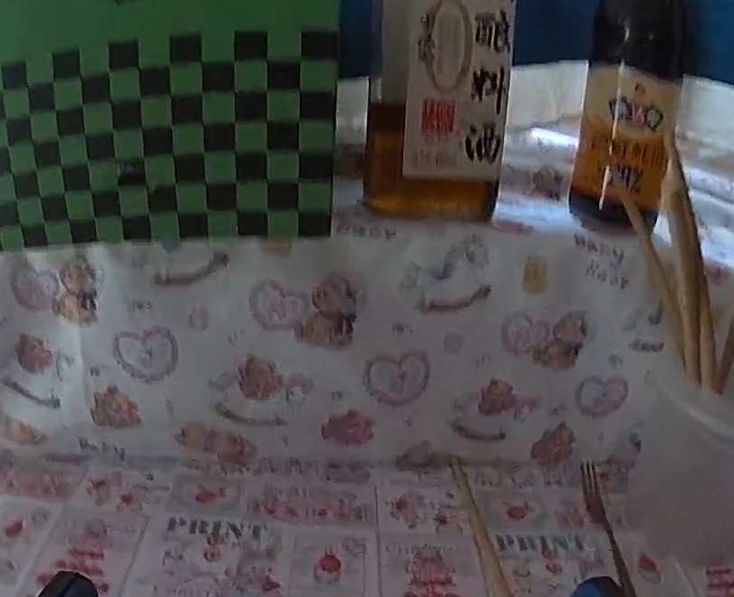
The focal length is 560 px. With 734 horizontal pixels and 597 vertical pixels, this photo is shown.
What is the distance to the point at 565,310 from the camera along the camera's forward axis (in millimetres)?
293

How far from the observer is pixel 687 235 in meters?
0.19

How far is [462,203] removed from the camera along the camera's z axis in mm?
287

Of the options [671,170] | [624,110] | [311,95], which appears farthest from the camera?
[624,110]

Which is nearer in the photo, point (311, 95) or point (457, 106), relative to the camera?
point (311, 95)

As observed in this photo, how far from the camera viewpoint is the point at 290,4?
0.20m

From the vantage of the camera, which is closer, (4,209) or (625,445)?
(4,209)

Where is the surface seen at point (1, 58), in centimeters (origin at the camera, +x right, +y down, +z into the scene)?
(-15.4, -11.6, 19.1)

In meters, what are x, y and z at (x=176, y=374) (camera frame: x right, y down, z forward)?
(-0.100, 0.038, 0.279)

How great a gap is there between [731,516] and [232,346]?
0.29m

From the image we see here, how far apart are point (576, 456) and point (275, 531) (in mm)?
198

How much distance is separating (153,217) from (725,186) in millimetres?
447

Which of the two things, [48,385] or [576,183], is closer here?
[48,385]

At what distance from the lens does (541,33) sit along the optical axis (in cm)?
31.3

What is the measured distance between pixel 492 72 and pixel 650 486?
236 millimetres

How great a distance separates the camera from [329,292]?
27.4 cm

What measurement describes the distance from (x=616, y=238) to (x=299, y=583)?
248 millimetres

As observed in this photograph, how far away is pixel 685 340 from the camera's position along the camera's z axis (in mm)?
229

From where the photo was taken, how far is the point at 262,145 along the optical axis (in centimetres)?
22.5

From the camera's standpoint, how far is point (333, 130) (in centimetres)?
22.6

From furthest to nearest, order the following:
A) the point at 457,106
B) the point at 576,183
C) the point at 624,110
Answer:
the point at 576,183 → the point at 624,110 → the point at 457,106

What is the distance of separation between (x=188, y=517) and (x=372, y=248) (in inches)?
6.68

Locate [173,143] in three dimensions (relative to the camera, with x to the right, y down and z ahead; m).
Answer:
(-0.079, -0.068, 0.220)
